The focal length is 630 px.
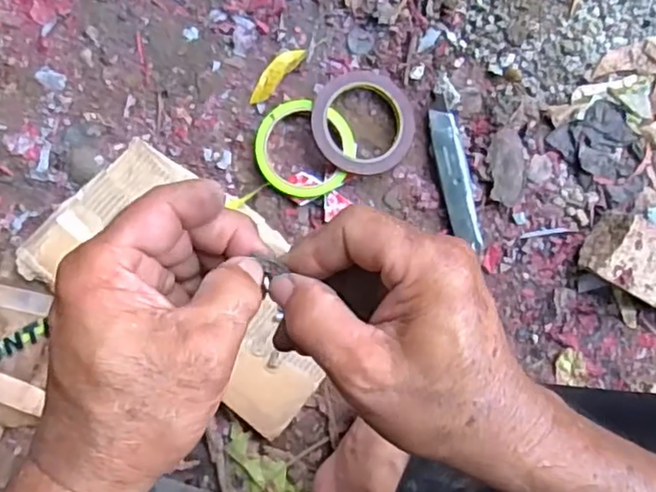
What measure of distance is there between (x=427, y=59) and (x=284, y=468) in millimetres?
450

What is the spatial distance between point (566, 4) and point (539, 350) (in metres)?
0.38

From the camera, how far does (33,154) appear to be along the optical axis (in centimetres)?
60.8

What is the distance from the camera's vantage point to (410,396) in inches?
9.10

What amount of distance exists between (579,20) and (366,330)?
578 mm

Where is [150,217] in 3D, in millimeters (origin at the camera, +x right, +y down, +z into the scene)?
(-66, -11, 232)

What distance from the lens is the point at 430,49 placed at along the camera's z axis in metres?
0.65

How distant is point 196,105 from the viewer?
0.63 m

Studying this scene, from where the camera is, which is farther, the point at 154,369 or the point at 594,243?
the point at 594,243

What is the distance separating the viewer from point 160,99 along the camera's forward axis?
0.62 meters

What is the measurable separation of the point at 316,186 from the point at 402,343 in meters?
0.41

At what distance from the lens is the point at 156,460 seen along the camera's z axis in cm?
22.1

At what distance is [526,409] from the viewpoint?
0.792 feet

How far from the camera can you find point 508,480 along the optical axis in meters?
0.24

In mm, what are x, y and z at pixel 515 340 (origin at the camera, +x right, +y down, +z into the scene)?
(204, 103, 683)

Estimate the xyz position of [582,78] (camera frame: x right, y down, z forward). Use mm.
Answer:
(274, -181, 675)

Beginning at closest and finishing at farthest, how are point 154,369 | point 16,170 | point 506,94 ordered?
point 154,369
point 16,170
point 506,94

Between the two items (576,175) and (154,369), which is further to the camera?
(576,175)

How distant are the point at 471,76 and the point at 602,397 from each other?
14.69 inches

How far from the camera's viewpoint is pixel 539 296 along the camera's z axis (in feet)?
2.23

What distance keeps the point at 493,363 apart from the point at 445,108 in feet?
1.50

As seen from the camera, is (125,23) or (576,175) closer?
(125,23)

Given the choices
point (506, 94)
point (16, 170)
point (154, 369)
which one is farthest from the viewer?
point (506, 94)
